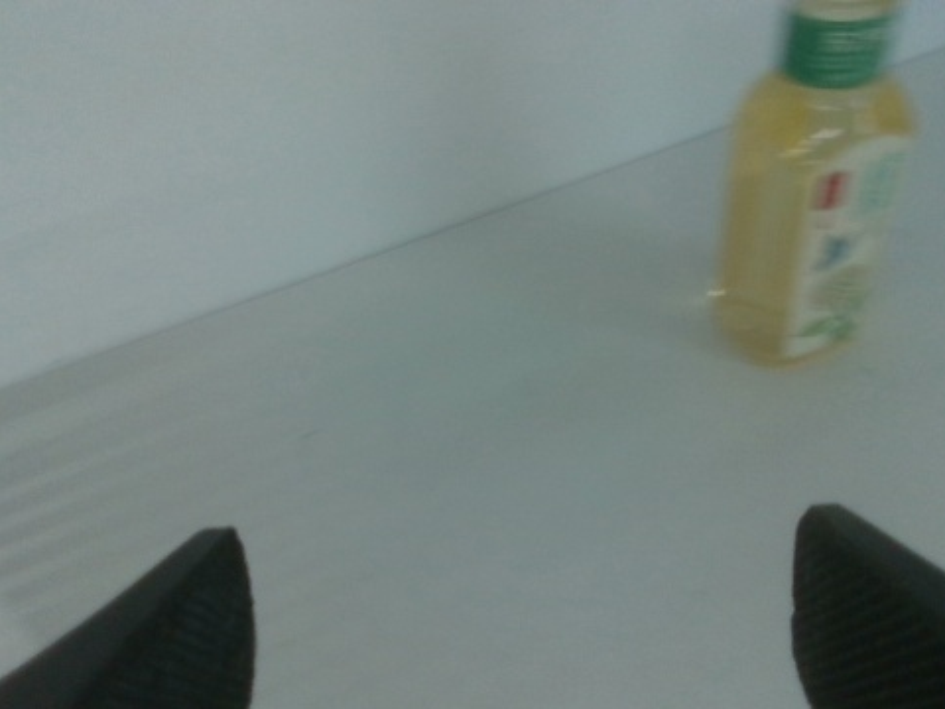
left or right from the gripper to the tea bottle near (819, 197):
Right
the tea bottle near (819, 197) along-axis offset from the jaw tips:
256 millimeters
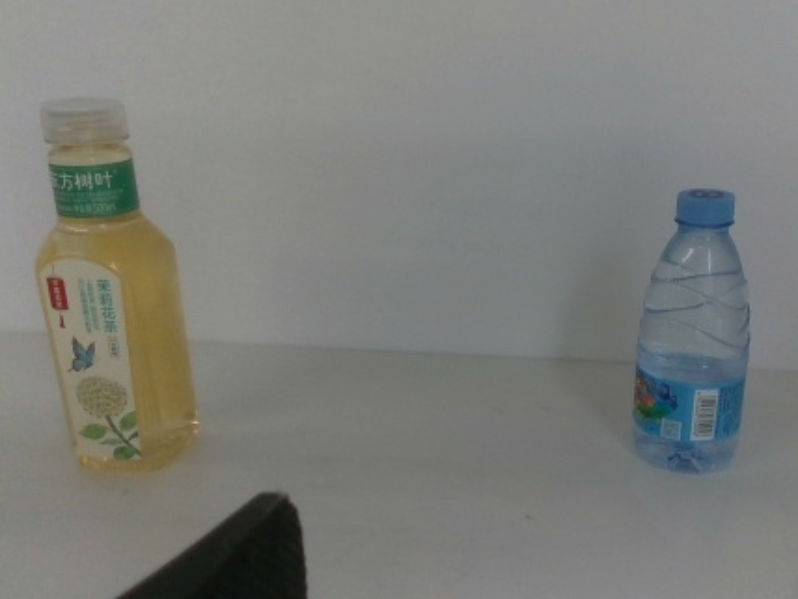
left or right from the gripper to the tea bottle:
Left
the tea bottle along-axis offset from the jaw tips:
320 millimeters
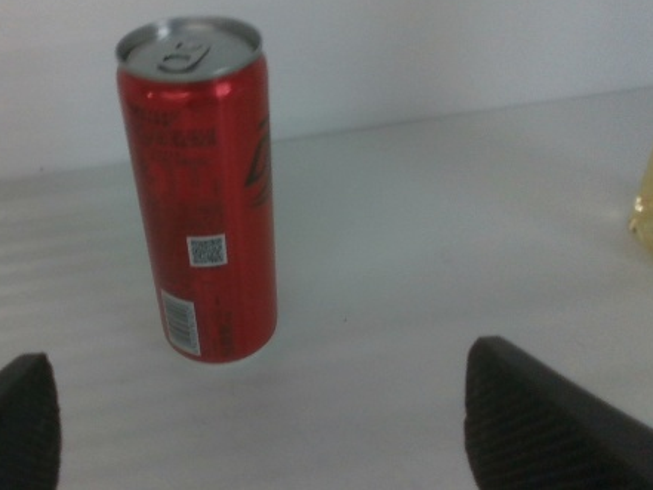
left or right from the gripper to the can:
Left
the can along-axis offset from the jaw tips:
126 millimeters
